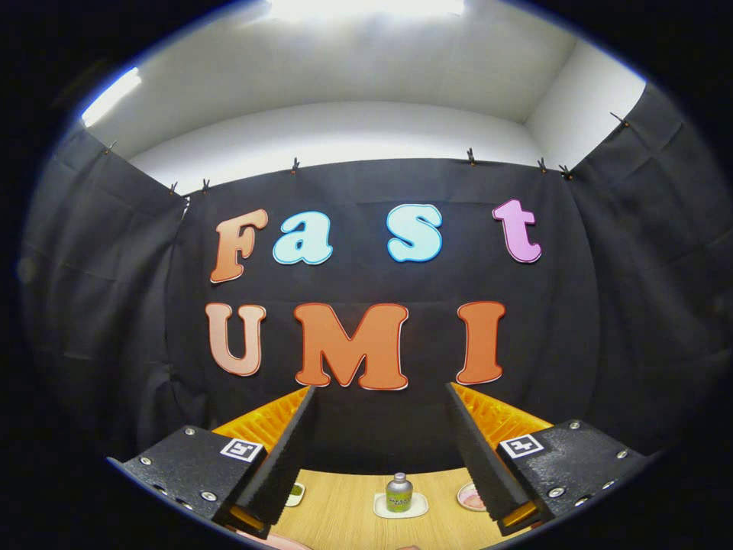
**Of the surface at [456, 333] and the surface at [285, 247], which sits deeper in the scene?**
surface at [285, 247]

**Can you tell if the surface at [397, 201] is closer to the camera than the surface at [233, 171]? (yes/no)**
yes

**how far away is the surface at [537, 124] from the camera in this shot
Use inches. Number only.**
60.6

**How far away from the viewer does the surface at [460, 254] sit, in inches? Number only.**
30.4

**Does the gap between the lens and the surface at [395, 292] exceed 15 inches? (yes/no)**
yes

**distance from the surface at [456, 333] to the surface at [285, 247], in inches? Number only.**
26.0

